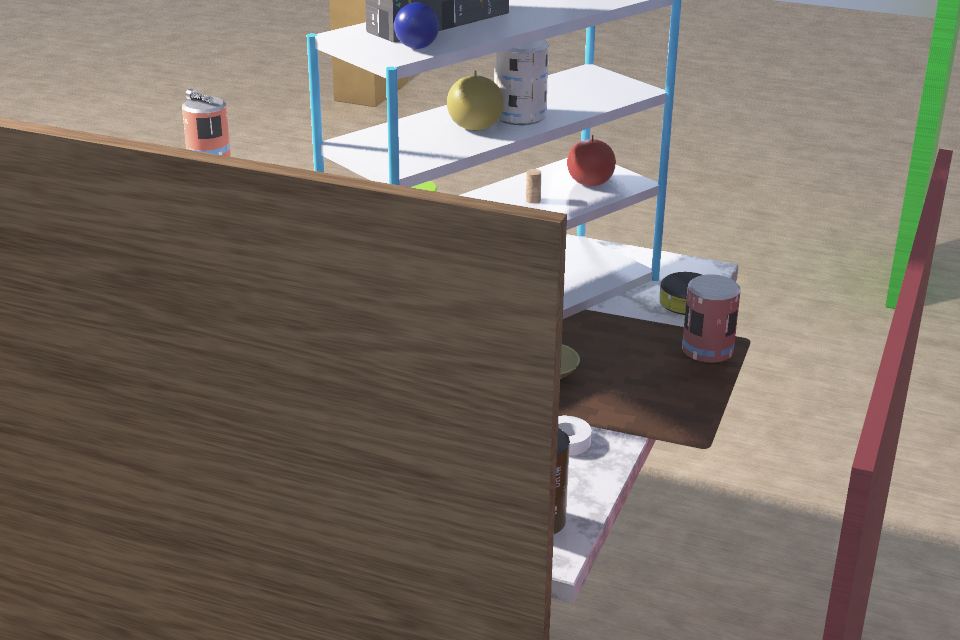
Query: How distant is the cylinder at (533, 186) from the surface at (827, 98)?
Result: 3.24 metres
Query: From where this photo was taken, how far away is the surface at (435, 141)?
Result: 1.86 metres
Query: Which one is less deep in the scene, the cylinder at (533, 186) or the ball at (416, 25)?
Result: the ball
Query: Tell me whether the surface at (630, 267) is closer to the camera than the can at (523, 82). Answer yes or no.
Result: no
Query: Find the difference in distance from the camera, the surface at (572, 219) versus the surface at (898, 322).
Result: 0.42 metres
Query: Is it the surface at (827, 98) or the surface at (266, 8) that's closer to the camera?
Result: the surface at (827, 98)
